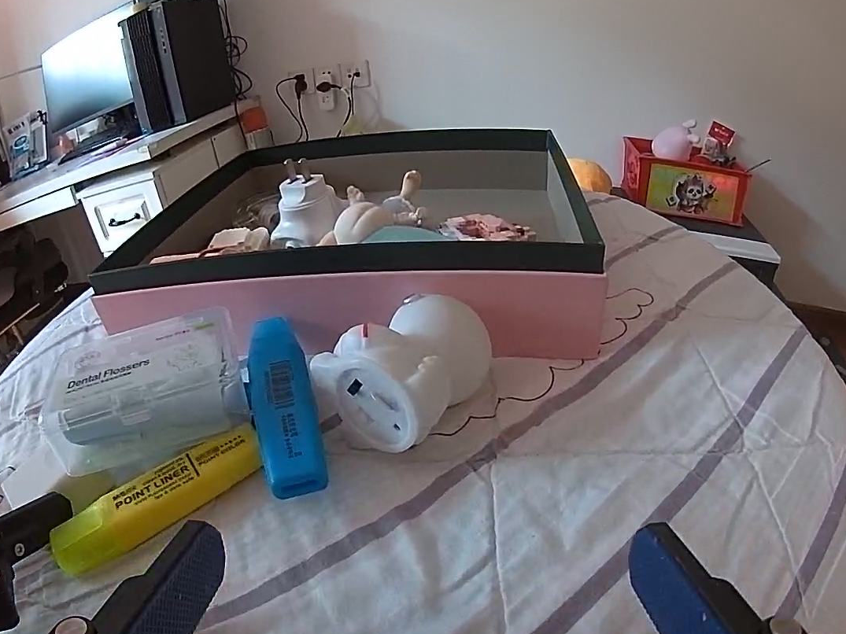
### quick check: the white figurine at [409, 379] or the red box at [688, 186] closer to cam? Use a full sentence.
Comparing the white figurine at [409, 379] and the red box at [688, 186], the smaller distance from the camera belongs to the white figurine.

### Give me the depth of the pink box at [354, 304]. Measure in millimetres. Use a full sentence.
Measured from the camera, the pink box at [354, 304] is 220 millimetres away.

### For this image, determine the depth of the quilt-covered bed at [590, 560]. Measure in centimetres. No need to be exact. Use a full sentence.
From the viewpoint of this photo, the quilt-covered bed at [590, 560] is 15 centimetres away.

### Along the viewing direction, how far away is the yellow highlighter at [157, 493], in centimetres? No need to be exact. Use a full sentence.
From the lens, the yellow highlighter at [157, 493] is about 17 centimetres away.

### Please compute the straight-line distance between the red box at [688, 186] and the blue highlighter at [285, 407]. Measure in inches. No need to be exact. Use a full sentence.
The actual distance between the red box at [688, 186] and the blue highlighter at [285, 407] is close to 49 inches.

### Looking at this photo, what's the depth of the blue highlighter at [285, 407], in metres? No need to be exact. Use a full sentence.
From where the picture was taken, the blue highlighter at [285, 407] is about 0.18 metres away.

